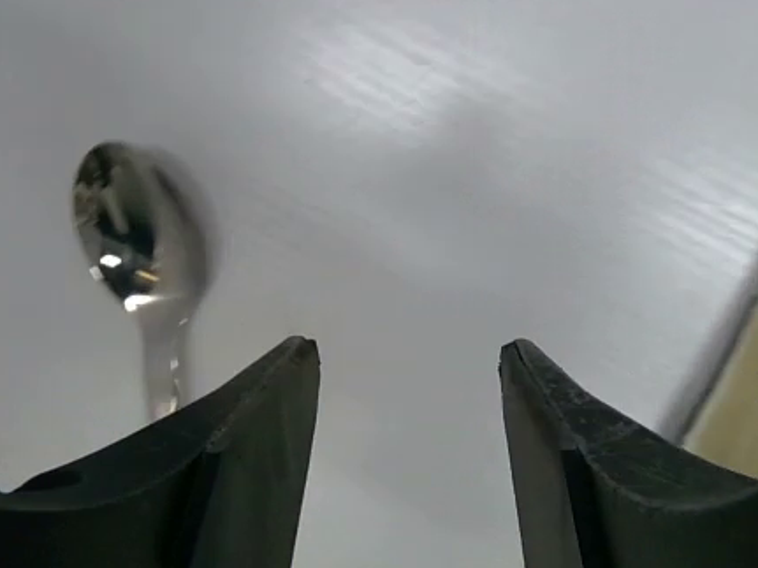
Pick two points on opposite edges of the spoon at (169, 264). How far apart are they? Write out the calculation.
Actual span ~ 3.3 cm
Edges: (109, 290), (203, 250)
Span in the image = sqrt((203 - 109)**2 + (290 - 250)**2) = 102 px
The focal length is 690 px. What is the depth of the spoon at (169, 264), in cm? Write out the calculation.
Depth = focal length * actual span / span in the image = 690 * 3.3 / 102 = 22.3 cm
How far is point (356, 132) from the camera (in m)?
0.230
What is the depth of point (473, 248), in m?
0.235
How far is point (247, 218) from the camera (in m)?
0.236
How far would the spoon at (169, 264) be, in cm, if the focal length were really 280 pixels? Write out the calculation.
Depth = focal length * actual span / span in the image = 280 * 3.3 / 102 = 9.1 cm
